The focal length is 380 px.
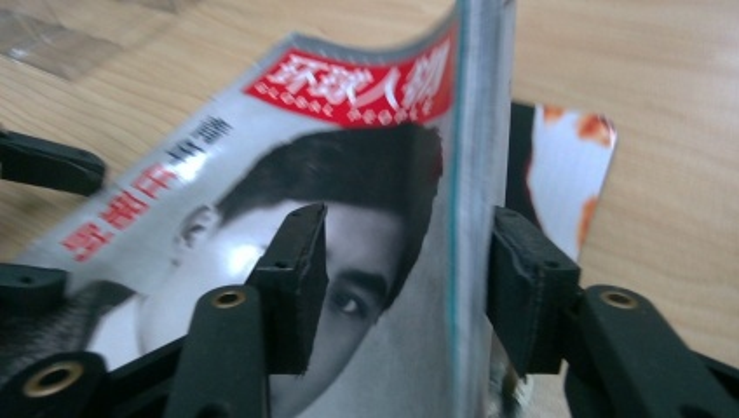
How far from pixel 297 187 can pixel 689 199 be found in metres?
0.164

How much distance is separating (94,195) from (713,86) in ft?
1.027

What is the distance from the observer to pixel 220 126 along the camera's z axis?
0.672 ft

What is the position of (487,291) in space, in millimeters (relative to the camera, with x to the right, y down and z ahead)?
(28, 20, 90)

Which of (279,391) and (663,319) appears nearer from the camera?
(663,319)

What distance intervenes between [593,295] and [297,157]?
14.4cm

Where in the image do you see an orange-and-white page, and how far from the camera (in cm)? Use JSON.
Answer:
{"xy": [565, 164], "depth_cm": 17.0}

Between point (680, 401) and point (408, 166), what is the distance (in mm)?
137

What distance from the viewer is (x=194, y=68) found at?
252mm

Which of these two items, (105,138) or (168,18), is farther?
(168,18)

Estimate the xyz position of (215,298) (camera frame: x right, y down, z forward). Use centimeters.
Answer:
(-2.8, 1.6, 6.8)

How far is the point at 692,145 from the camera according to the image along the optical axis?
0.169 meters

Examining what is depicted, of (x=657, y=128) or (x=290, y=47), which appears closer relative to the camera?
(x=657, y=128)

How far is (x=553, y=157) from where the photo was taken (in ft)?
0.567

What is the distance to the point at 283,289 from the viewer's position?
7.2 centimetres

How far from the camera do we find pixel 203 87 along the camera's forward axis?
0.236 metres

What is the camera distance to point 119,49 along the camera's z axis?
0.916 ft

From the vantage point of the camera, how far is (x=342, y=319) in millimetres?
132
